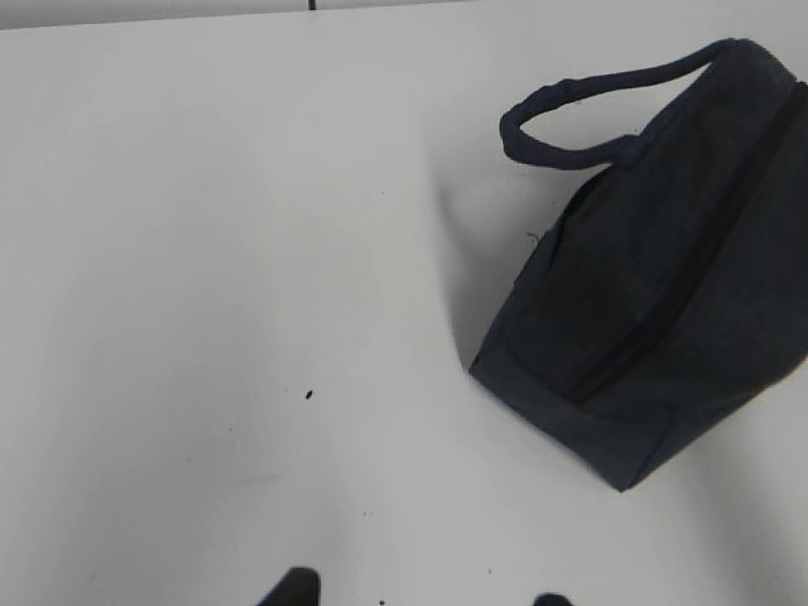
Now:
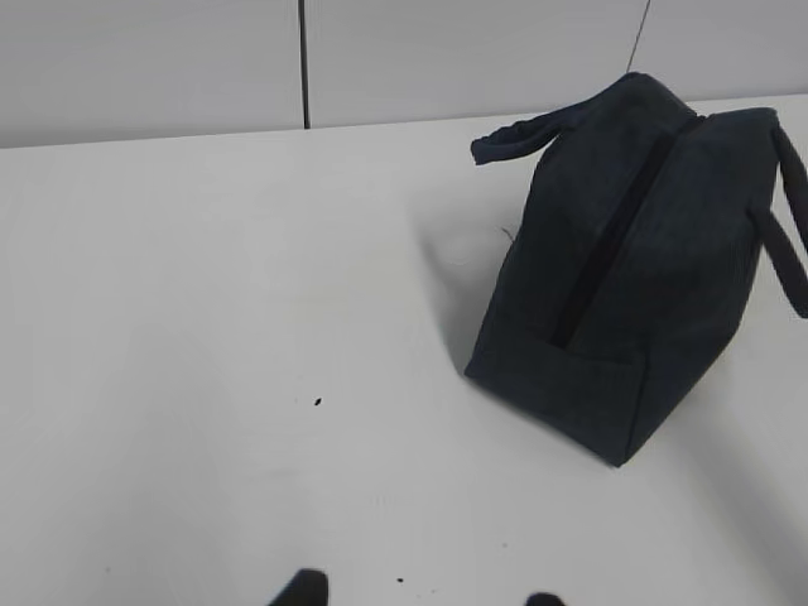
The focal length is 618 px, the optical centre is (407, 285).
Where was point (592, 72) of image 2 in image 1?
out of view
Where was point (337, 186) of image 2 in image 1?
[345, 110]
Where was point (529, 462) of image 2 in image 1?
[526, 469]
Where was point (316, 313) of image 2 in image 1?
[315, 282]
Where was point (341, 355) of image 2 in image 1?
[340, 335]
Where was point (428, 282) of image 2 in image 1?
[440, 246]
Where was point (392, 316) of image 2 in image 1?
[397, 289]
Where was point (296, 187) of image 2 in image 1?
[297, 111]
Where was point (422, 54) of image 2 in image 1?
out of view
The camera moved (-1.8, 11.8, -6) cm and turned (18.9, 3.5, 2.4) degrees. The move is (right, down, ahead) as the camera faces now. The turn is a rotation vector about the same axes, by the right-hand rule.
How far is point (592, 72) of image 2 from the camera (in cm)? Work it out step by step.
Match in image 1: out of view, so can't triangulate
Estimated depth ≈ 66.8 cm
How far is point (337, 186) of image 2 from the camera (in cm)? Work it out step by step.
Match in image 1: (345, 110)
Lens distortion: small
Corrected for the turn = (345, 110) rotated by (-18.9, -3.5, -2.4) degrees = (306, 321)
Parallax in y = 321 − 186 = 135 px
Pixels from centre = 321 − 285 = 36 px
Depth = (focal length × move down − pixels from centre × move ahead) / parallax = (618 × 11.8 − 36 × (-6)) / 135 = (7292.4 − (-216)) / 135 = 7508.4 / 135 = 55.6 cm
